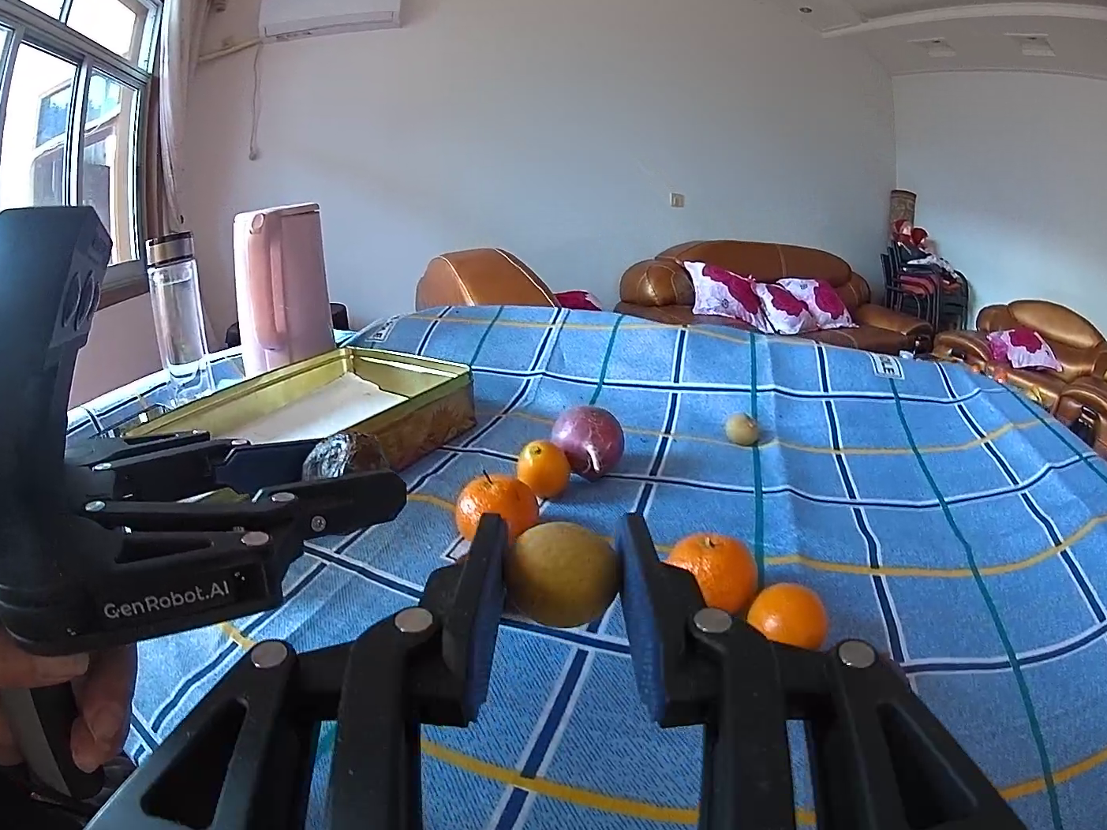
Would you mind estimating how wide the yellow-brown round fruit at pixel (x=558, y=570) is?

The yellow-brown round fruit at pixel (x=558, y=570) is approximately 0.026 m in width.

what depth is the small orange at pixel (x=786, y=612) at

The camera's distance to the small orange at pixel (x=786, y=612) comes out to 0.178 m.

